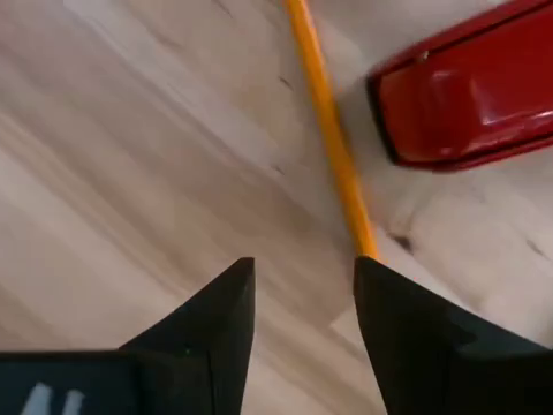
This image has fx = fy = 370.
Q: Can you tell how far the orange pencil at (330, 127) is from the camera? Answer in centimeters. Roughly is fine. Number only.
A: 14
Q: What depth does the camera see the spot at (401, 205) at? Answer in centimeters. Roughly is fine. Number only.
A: 15
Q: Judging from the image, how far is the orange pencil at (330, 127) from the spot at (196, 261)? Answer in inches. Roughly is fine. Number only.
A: 3
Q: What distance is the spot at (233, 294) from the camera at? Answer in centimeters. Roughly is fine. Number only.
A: 8
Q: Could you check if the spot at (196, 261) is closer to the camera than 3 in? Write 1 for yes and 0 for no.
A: 0
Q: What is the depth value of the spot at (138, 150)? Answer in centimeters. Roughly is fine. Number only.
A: 15
